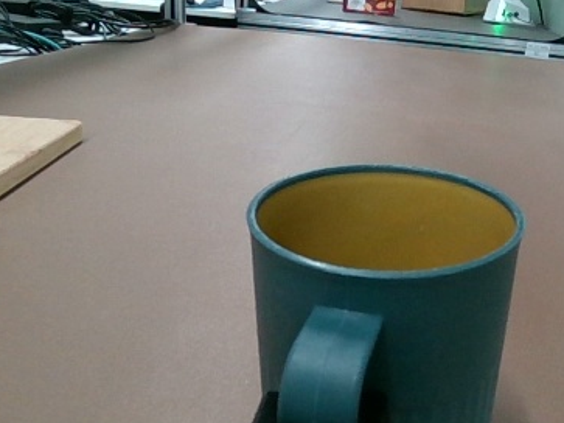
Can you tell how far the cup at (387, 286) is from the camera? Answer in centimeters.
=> 14 cm
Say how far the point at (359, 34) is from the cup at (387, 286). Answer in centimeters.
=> 201 cm
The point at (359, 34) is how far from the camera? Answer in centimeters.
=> 204 cm
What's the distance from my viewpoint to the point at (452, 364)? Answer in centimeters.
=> 15 cm
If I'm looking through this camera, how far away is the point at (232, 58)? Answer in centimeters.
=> 110 cm
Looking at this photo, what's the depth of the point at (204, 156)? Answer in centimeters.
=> 54 cm
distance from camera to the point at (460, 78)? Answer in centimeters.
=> 106 cm
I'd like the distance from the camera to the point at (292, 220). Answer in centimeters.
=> 20 cm
